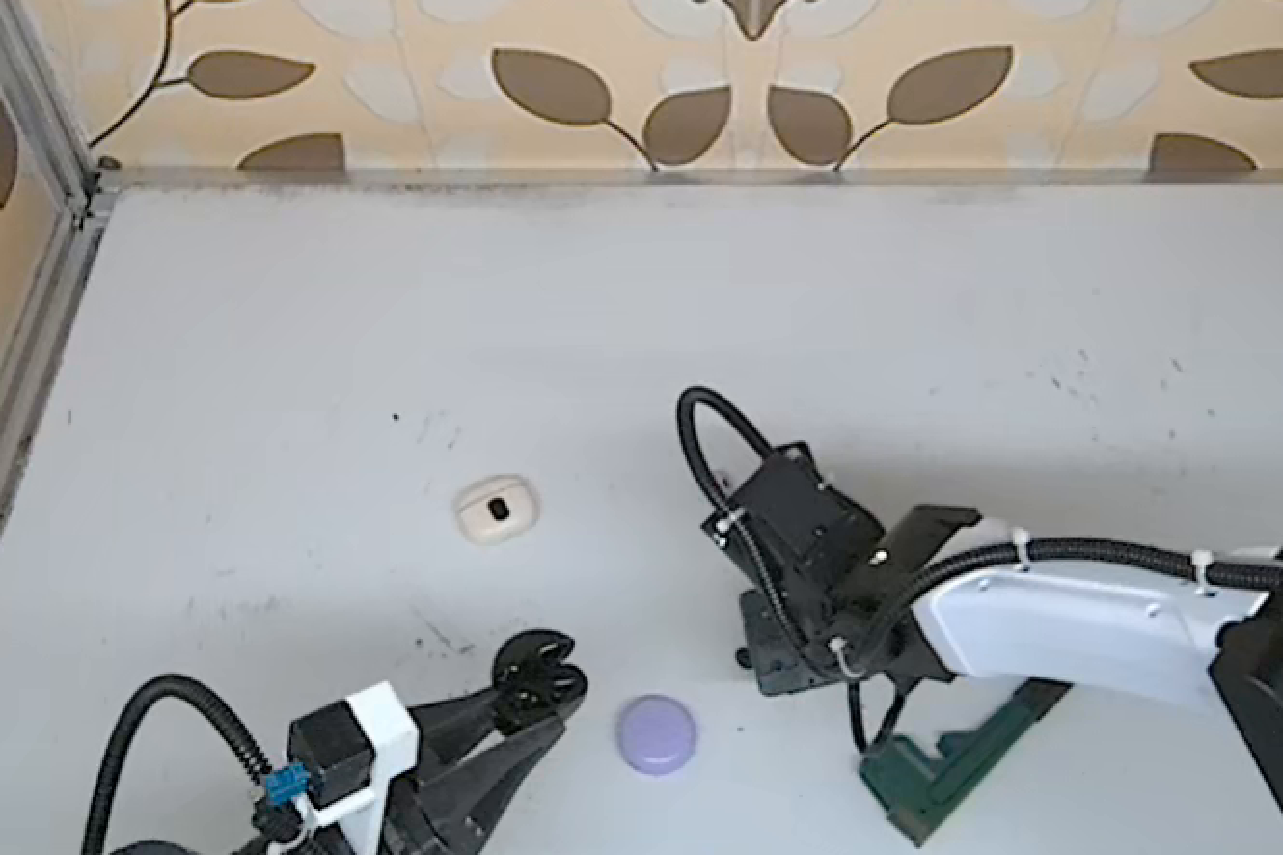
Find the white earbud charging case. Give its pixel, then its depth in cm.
(489, 512), 99.1 cm
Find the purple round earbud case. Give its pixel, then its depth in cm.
(656, 736), 90.1 cm
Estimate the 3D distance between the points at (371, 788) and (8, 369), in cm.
71.8
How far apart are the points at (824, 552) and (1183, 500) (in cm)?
40.9
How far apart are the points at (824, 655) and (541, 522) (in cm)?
36.0
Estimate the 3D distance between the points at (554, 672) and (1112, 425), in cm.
54.3
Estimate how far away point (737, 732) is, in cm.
91.5
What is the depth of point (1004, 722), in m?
0.907
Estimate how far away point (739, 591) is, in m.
0.767
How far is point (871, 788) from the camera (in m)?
0.881
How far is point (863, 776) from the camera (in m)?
0.884
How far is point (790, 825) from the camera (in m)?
0.883
